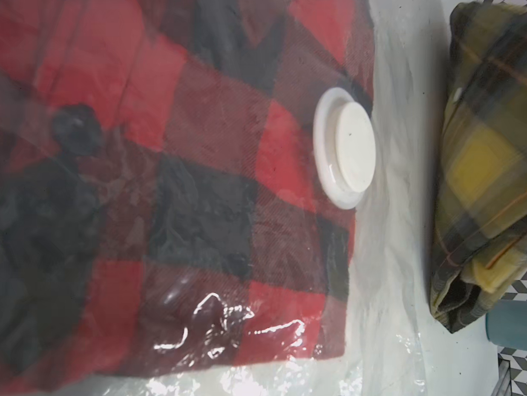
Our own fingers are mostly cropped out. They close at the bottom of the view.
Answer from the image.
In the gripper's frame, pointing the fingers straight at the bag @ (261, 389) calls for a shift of 0.5 in right and 2.1 in down.
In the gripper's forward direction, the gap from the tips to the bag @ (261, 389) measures 1.6 in.
